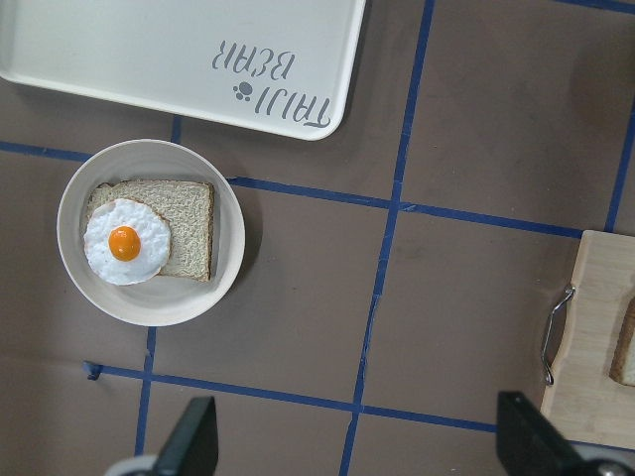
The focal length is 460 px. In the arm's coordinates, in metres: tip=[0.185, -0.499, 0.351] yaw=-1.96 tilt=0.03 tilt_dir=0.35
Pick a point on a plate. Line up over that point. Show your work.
Plate: pixel (162, 301)
Going straight down, the gripper lands at: (336, 266)
Offset right in the picture: about -0.196 m
Offset up in the picture: about -0.036 m
Picture right, in the arm's axes = (cos(yaw), sin(yaw)) = (cos(-1.96), sin(-1.96)) = (-0.379, -0.925)
Picture up, in the arm's axes = (-sin(yaw), cos(yaw)) = (0.925, -0.379)
Move = offset right * picture right + offset up * picture up = -0.196 * (-0.379, -0.925) + (-0.036) * (0.925, -0.379) = (0.041, 0.195) m
Goal = tip + move = (0.185, -0.499) + (0.041, 0.195) = (0.226, -0.304) m
Distance to move = sqrt(0.041^2 + 0.195^2) = 0.199 m
Lined up before the move (within 0.02 m)? 0.199 >= 0.02, so no
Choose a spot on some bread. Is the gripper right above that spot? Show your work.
Bread: pixel (184, 202)
Going straight down, the gripper lands at: (336, 266)
Offset right in the picture: about -0.161 m
Offset up in the picture: about 0.074 m
Picture right, in the arm's axes = (cos(yaw), sin(yaw)) = (cos(-1.96), sin(-1.96)) = (-0.379, -0.925)
Picture up, in the arm's axes = (-sin(yaw), cos(yaw)) = (0.925, -0.379)
Move = offset right * picture right + offset up * picture up = -0.161 * (-0.379, -0.925) + 0.074 * (0.925, -0.379) = (0.129, 0.121) m
Goal = tip + move = (0.185, -0.499) + (0.129, 0.121) = (0.314, -0.378) m
Distance to move = sqrt(0.129^2 + 0.121^2) = 0.177 m
Lined up (within 0.02 m)? 0.177 >= 0.02, so no
